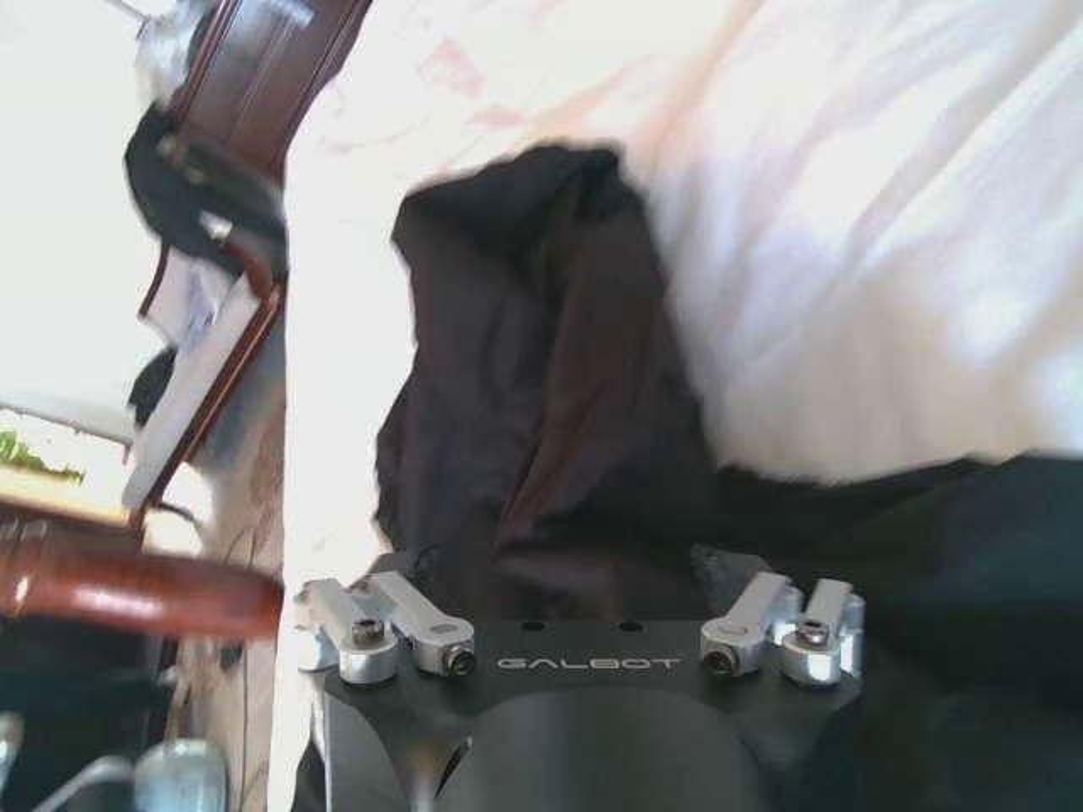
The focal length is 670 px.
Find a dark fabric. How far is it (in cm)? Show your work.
Pixel: (153, 379)
Edge pixels: (136, 413), (168, 348)
Size in pixels = √((168 - 136)² + (413 - 348)²) = 72 px
Actual size ≈ 41.1 cm
Distance from the camera = focal length · actual size / size in pixels = 670 · 41.1 / 72 = 382.5 cm
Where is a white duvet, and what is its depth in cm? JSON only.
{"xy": [855, 170], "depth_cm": 32.5}
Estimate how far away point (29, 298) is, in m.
3.417
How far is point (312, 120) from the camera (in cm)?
141.6
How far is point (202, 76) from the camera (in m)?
2.616
